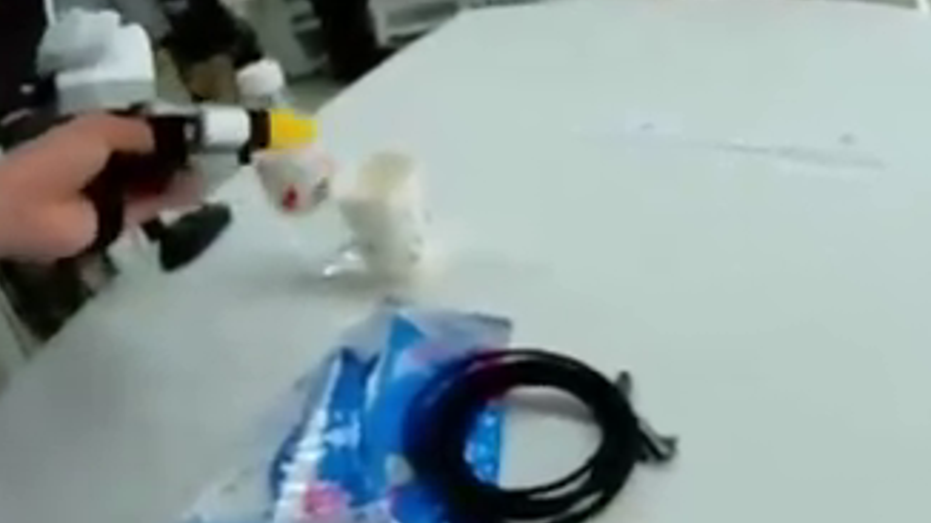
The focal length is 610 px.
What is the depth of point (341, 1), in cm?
297.0
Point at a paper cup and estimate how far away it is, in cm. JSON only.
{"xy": [378, 201], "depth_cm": 40.1}
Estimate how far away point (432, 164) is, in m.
0.602
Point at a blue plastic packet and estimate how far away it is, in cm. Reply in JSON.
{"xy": [321, 464], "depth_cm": 30.8}
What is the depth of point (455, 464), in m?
0.286
